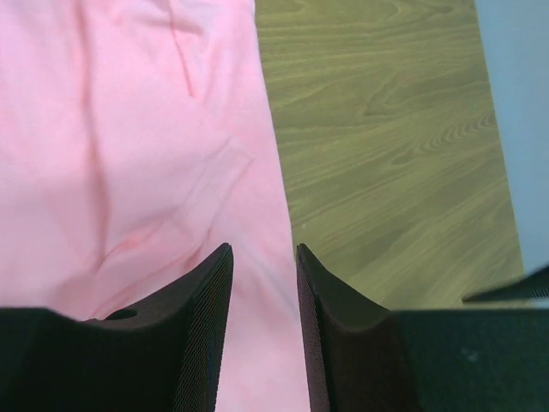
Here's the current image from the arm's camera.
Question: Tell me the distance from the viewpoint to the pink cloth at <129, 129>.
Answer: 0.211 m

Question: Which of the spot at pixel <399, 92> and the spot at pixel <3, 150> is at the greater distance from the camera?
Answer: the spot at pixel <399, 92>

Question: Tell me if the spot at pixel <197, 172> is nearer to the camera than 0.1 m. Reply YES or NO.
Answer: NO

Question: What distance is the spot at pixel <340, 118> from the camera at?
Answer: 0.326 m

Question: What's the length of the vector from the spot at pixel <197, 172> to the spot at pixel <470, 212>?
Answer: 0.402 m

Question: Which has more distance from the camera: the spot at pixel <470, 212> or the spot at pixel <277, 158>?
Answer: the spot at pixel <470, 212>

